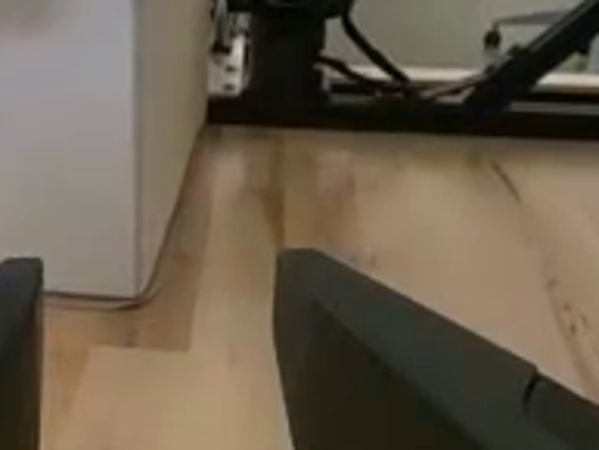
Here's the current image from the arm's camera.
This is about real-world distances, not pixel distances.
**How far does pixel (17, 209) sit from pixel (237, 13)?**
roughly 31.6 centimetres

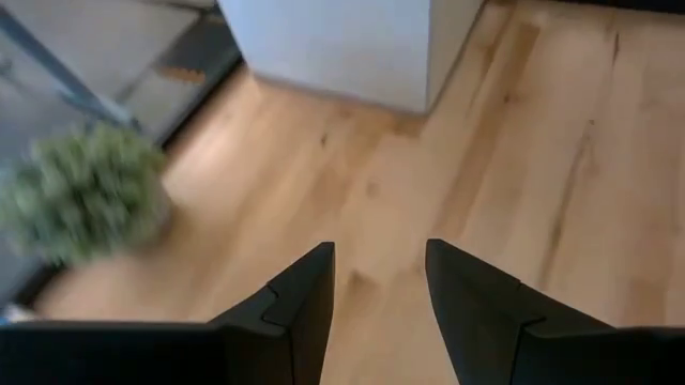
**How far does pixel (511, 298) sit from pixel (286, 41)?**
roughly 45.4 centimetres

